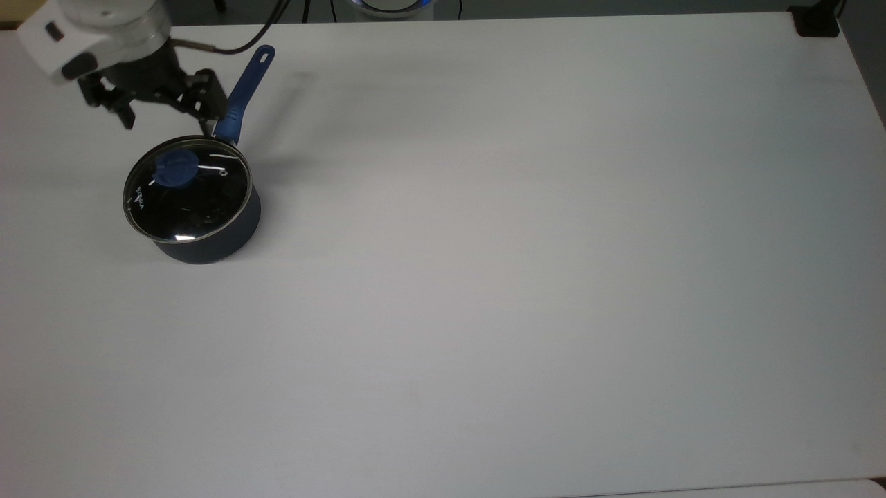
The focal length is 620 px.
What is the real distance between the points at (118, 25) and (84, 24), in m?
0.028
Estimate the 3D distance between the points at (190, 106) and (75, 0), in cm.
18.7
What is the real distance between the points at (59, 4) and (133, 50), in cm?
6.5
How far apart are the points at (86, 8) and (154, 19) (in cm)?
5.8
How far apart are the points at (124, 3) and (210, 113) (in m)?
0.190
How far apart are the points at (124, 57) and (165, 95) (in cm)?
9.3
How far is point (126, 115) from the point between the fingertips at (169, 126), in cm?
4.8
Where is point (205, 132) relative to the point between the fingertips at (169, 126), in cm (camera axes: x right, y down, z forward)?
4.7, 1.0, -1.0
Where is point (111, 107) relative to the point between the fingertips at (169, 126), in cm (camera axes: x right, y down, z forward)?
-4.4, -1.1, -5.2
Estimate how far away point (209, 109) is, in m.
0.697
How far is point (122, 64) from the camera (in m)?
0.594
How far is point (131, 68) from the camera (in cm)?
59.9
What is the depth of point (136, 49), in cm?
57.2
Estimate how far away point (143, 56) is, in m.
0.601
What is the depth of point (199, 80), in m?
0.666
